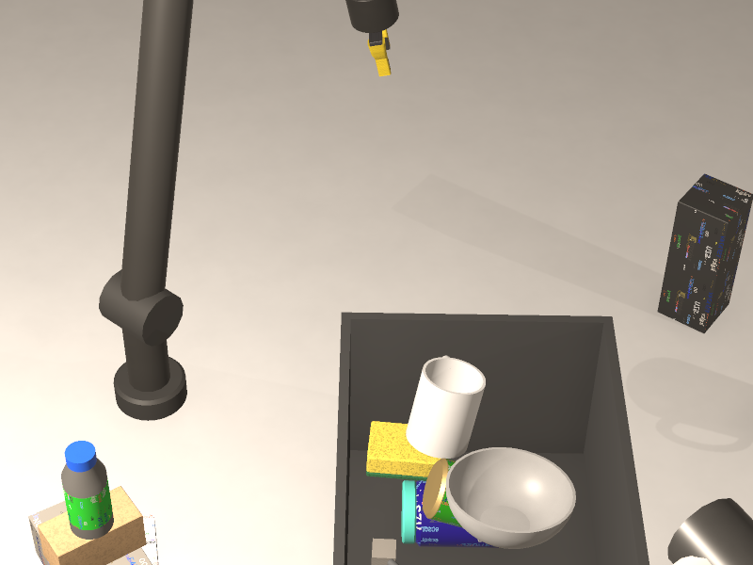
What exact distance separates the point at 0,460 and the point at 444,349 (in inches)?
21.57

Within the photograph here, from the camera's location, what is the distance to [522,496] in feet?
5.415

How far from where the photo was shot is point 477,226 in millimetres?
2194

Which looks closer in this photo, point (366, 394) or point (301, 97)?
point (366, 394)

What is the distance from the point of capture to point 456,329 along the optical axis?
1.744 metres

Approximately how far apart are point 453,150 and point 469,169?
0.168 feet

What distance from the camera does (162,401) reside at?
1896 mm

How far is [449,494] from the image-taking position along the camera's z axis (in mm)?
1581

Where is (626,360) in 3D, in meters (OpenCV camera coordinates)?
(0.318, 0.099, 2.004)

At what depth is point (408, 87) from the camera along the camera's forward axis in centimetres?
243.6

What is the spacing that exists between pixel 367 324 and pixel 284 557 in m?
0.279

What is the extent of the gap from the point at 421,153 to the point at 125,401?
64.5 cm

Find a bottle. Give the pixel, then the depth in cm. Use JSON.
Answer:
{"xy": [87, 492], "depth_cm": 155.6}

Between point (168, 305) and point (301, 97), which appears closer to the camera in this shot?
point (168, 305)

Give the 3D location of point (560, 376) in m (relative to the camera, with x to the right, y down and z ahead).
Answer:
(0.209, 0.107, 1.794)

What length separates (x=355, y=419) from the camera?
6.053 feet

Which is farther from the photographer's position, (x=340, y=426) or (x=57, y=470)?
(x=57, y=470)

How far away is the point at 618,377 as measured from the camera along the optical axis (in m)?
1.675
